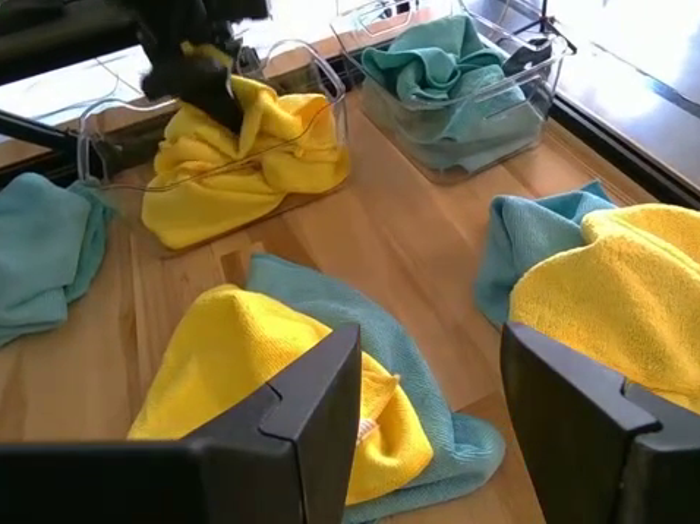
Would the yellow microfiber towel located at 242,335 mostly fit inside a crop of the image's left half? yes
Would you need to add to the teal microfiber towel located at 466,441's x-coordinate to reach the centre's x? no
After spinning the image a full circle, would the yellow microfiber towel located at 242,335 lie left or right of centre? left
